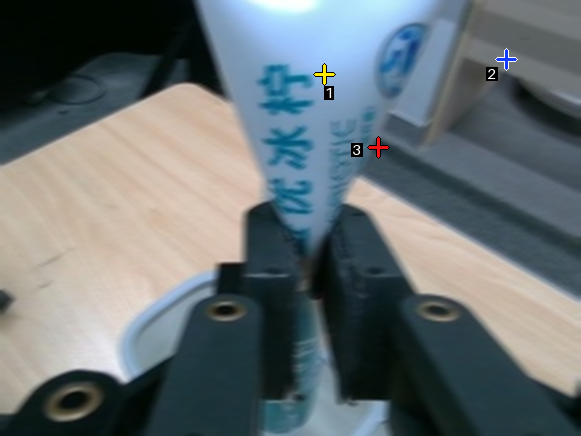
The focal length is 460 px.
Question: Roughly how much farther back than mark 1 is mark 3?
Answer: The front-to-back separation from mark 1 back to mark 3 is 56.0in.

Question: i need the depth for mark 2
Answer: The picture puts mark 2 at a depth of 47.7in.

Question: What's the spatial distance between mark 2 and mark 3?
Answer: The actual distance between mark 2 and mark 3 is close to 17.1in.

